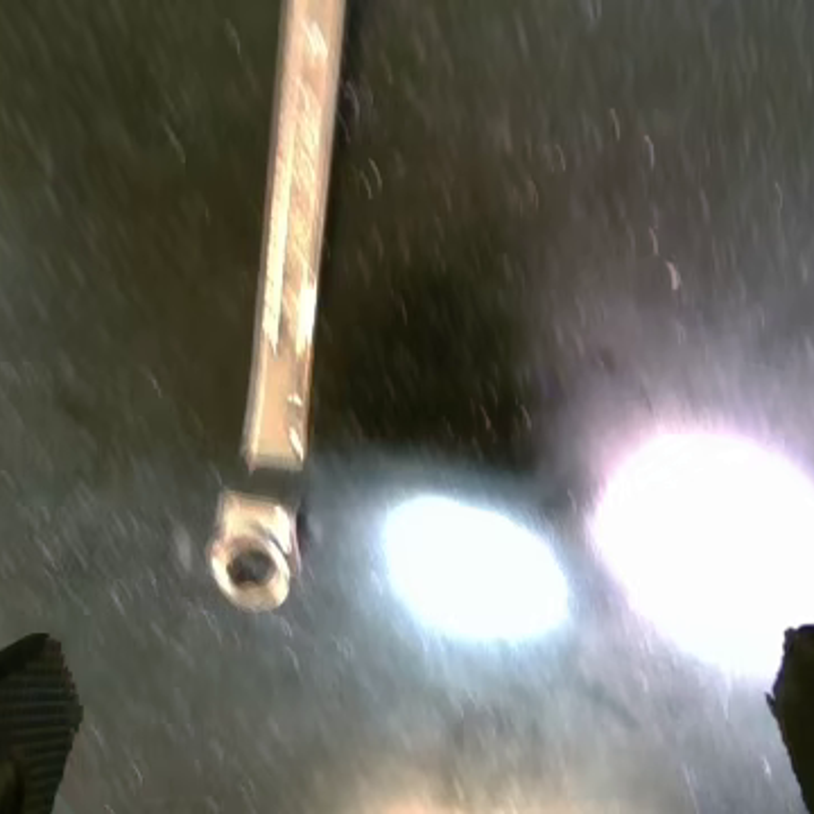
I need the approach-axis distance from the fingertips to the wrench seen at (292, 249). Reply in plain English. The approach depth from the fingertips to the wrench seen at (292, 249) is about 92 mm.
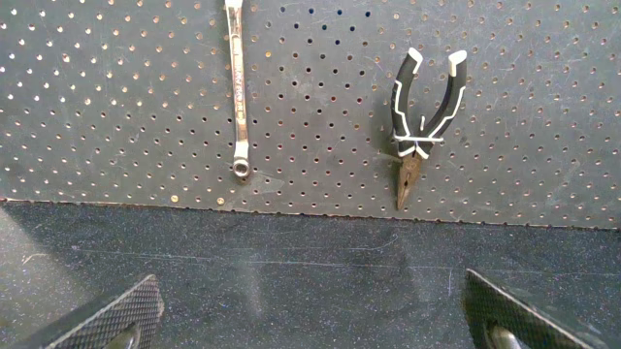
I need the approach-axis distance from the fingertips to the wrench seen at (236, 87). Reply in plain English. The approach depth from the fingertips to the wrench seen at (236, 87) is about 236 mm.
